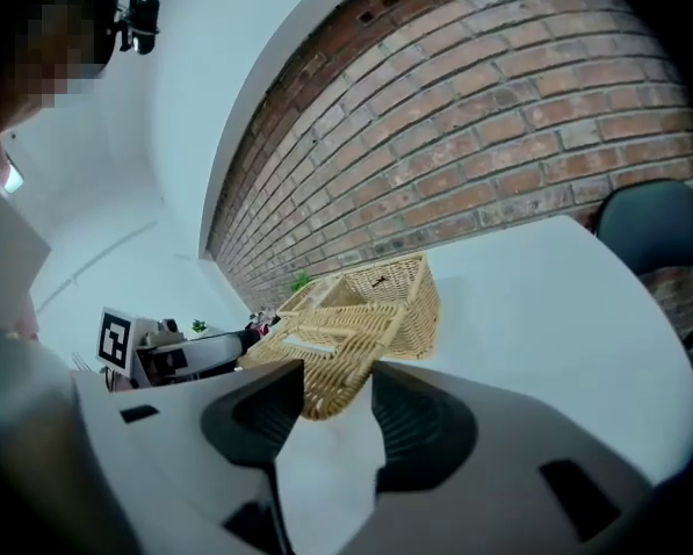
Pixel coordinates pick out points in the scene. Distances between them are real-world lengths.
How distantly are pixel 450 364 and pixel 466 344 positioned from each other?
0.04m

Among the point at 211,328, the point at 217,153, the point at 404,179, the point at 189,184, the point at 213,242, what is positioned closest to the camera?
the point at 404,179

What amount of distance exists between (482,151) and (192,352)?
569 millimetres

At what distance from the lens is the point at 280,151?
521mm

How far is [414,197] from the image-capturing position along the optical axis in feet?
1.35

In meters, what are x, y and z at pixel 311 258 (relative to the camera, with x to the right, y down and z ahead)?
(-0.154, -0.085, 0.760)

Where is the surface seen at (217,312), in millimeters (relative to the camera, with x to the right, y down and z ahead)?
(-1499, 422, 1740)

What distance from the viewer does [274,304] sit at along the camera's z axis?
52.45 inches

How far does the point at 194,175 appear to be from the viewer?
0.67 m

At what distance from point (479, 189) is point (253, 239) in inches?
41.83

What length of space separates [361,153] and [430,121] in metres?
0.19

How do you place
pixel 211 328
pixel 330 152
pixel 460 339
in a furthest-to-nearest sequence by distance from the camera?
pixel 211 328, pixel 330 152, pixel 460 339

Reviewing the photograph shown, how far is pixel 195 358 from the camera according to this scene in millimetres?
123

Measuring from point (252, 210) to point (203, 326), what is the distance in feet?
4.00

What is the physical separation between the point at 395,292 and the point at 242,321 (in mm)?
2152

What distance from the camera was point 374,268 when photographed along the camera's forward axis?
0.31 m

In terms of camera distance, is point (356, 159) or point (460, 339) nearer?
point (460, 339)

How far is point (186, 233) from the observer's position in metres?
1.35

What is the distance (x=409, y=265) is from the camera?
27.7cm

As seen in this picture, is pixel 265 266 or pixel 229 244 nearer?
pixel 265 266

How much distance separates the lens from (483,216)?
0.35 meters

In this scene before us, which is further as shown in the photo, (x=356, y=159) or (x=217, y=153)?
(x=217, y=153)

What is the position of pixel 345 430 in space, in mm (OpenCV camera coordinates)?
(1, 246, 231)
